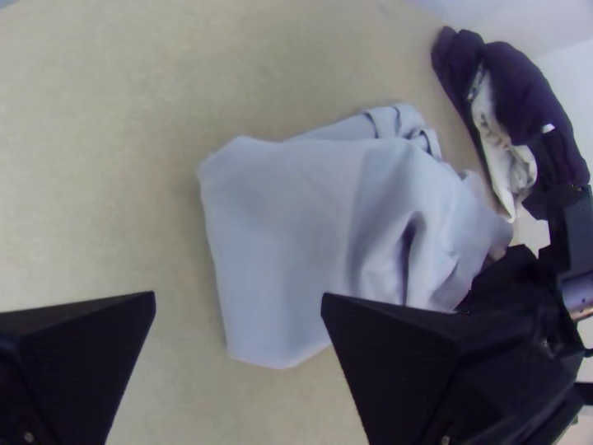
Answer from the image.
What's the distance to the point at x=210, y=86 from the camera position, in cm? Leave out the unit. 19.5
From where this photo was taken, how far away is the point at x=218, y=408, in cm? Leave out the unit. 18.5
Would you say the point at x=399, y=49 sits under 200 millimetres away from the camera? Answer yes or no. No.
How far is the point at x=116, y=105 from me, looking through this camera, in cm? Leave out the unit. 16.0
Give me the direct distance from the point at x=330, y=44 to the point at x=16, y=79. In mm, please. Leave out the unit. 298
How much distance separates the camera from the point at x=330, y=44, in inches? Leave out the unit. 10.1
